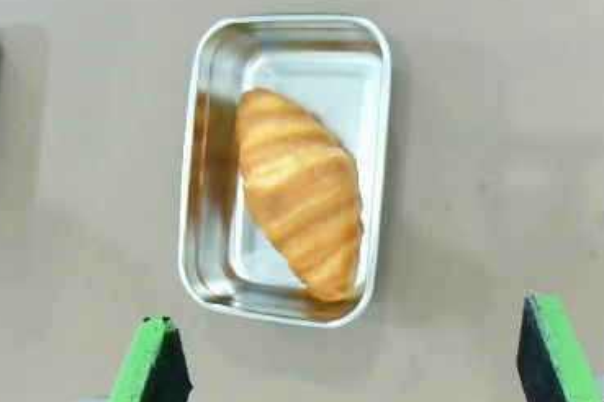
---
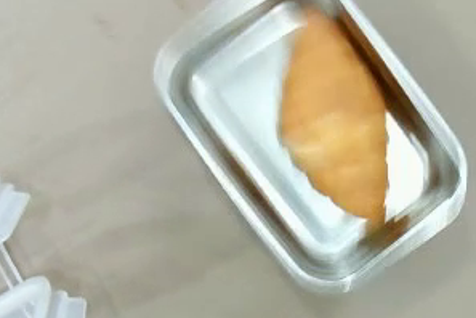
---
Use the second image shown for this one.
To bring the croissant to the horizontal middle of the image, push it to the left.
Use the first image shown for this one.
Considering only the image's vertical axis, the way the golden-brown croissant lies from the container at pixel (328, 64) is down.
